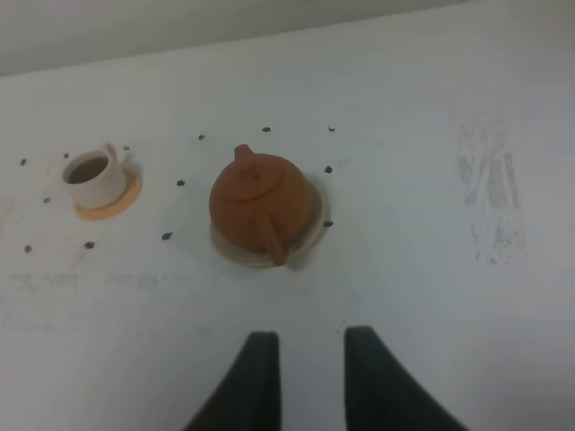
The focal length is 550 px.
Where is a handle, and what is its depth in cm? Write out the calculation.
Pixel: (272, 242)
Edges: (259, 214), (282, 264)
Apparent size = √((282 − 259)² + (264 − 214)²) = 55 px
Actual size ≈ 4.4 cm
Distance from the camera = focal length × actual size / apparent size = 550 × 4.4 / 55 = 44.0 cm
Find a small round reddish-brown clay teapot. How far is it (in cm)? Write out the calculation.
Pixel: (260, 206)
Edges: (217, 180), (304, 224)
Apparent size = √((304 − 217)² + (224 − 180)²) = 97 px
Actual size ≈ 8.2 cm
Distance from the camera = focal length × actual size / apparent size = 550 × 8.2 / 97 = 46.5 cm
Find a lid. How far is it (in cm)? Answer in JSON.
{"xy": [254, 174], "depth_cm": 44.5}
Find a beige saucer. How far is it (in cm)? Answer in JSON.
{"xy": [102, 213], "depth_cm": 56.0}
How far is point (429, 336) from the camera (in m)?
0.394
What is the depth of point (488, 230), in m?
0.441
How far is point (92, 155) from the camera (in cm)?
57.3
